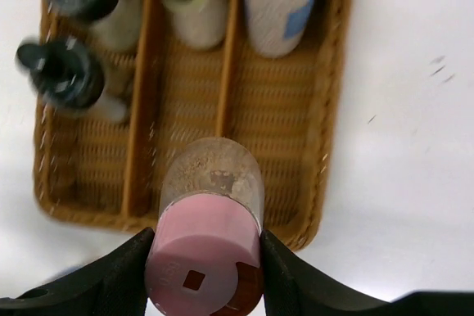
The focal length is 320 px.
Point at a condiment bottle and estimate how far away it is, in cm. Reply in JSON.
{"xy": [204, 276], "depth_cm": 12.1}
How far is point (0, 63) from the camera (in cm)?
38.8
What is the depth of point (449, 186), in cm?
34.0
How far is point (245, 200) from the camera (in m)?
0.146
